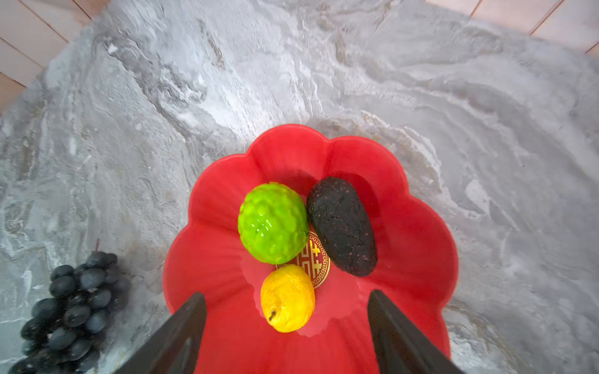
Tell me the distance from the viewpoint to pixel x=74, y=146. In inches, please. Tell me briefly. Pixel x=74, y=146 appears at a camera distance of 12.9 in.
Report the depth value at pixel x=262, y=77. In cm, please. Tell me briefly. The estimated depth of pixel x=262, y=77 from the camera is 30.8 cm.
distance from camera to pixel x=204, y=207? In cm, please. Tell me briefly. The camera sees pixel x=204, y=207 at a depth of 22.2 cm.
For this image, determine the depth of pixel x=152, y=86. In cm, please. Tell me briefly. In camera coordinates, pixel x=152, y=86 has a depth of 33.6 cm.
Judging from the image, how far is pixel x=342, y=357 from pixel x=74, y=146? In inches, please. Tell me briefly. Pixel x=74, y=146 lies at a distance from pixel x=342, y=357 of about 17.8 in.
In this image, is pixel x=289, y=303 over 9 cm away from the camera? yes
